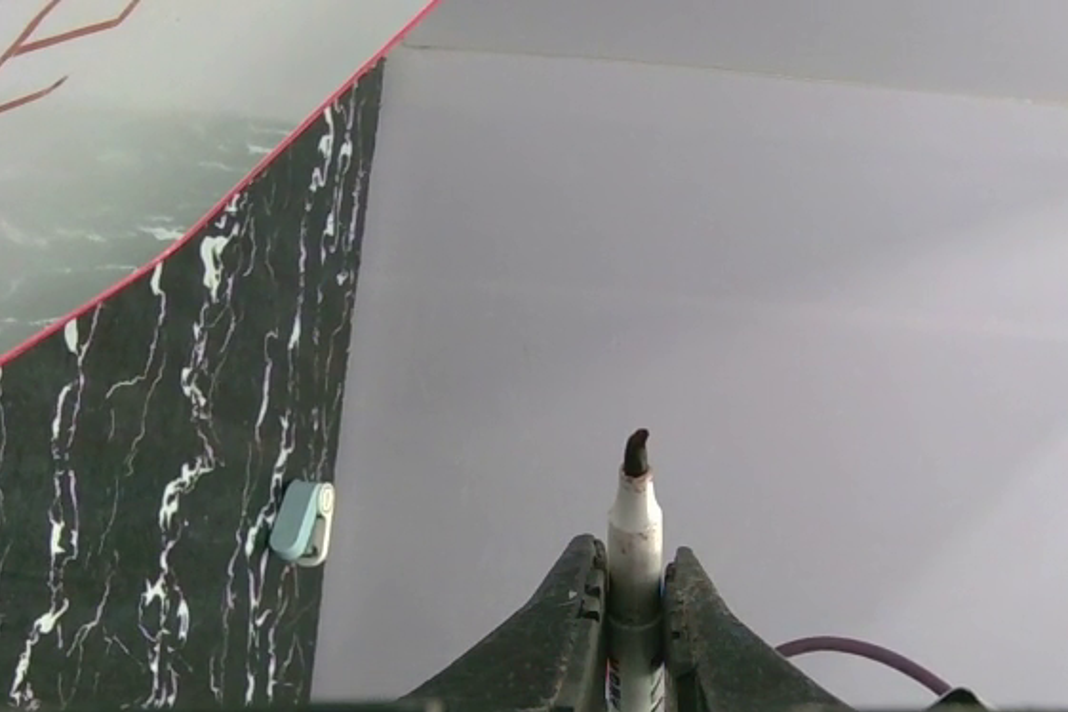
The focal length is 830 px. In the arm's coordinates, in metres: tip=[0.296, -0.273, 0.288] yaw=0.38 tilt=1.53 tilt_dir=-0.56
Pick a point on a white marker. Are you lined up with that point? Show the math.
White marker: pixel (625, 613)
Going straight down, the gripper lands: left of the image
Gap right in the image ≈ -0.002 m
Gap up in the image ≈ 0.020 m
Image right, in the arm's axes = (cos(yaw), sin(yaw)) = (cos(0.38), sin(0.38)) = (0.929, 0.371)
Image up, in the arm's axes = (-sin(yaw), cos(yaw)) = (-0.371, 0.929)
Move = gap right × image right + gap up × image up = -0.002 × (0.929, 0.371) + 0.020 × (-0.371, 0.929) = (-0.009, 0.018) m
New position = tip + move = (0.296, -0.273) + (-0.009, 0.018) = (0.287, -0.255) m
Distance to move = √((-0.009)² + 0.018²) = 0.02012 m
Lined up (within 0.02 m)? 0.02012 ≥ 0.02, so no
